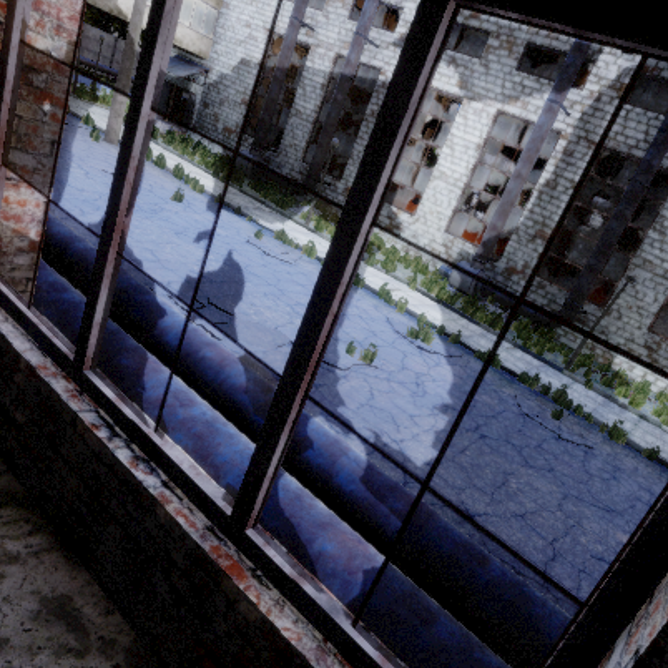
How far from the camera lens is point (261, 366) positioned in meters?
8.35

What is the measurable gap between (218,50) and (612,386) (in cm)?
2705

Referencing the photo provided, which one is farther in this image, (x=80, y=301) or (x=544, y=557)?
(x=544, y=557)

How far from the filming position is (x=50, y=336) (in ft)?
10.1

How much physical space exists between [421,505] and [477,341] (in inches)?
452

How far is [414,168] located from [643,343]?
95.9 feet

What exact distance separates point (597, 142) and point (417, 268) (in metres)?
8.02

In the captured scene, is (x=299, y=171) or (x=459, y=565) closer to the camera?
(x=459, y=565)

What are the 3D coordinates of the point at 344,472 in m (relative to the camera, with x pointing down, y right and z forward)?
(1.13, 0.10, 4.25)

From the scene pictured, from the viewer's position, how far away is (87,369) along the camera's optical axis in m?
2.89

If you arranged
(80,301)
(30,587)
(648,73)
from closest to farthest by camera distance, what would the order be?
(30,587)
(80,301)
(648,73)

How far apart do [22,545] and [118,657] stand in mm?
790

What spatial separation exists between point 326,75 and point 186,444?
25.7 m

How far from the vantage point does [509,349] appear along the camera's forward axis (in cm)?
1544

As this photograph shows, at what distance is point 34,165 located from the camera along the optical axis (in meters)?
3.58

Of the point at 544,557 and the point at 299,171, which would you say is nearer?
the point at 544,557

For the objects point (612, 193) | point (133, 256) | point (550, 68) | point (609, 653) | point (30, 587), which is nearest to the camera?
point (609, 653)

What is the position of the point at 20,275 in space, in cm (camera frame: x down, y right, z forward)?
(-38, -207, 384)

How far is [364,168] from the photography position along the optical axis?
175cm

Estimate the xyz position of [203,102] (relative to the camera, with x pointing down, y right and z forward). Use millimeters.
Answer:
(-12924, -7117, 31618)

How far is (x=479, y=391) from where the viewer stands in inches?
435

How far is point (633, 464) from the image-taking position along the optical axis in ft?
33.9

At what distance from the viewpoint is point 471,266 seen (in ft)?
67.5
